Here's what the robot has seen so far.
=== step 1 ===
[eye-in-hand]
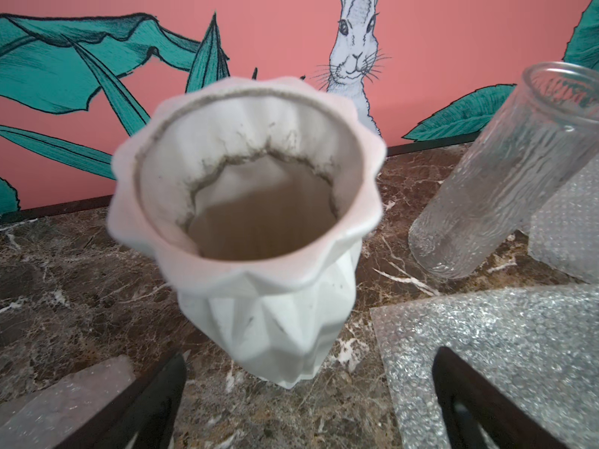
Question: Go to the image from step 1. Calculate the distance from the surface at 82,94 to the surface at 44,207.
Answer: ~196 mm

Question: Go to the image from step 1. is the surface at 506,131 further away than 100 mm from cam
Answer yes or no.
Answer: yes

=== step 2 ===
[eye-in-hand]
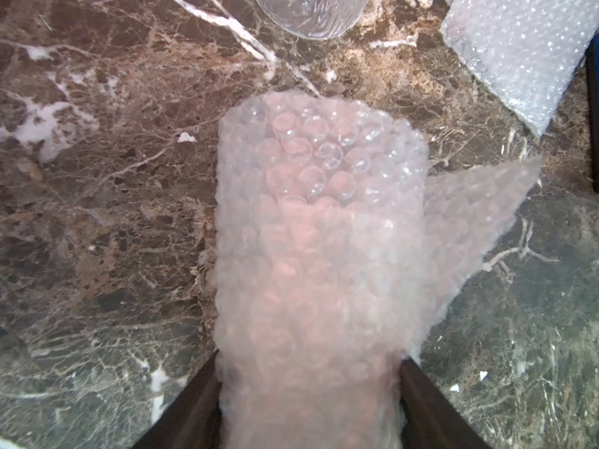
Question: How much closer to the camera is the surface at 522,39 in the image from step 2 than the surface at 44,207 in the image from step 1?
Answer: 174 mm

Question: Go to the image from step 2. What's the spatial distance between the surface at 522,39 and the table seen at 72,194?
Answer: ~341 mm

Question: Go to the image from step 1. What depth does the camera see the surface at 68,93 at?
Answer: ~282 mm

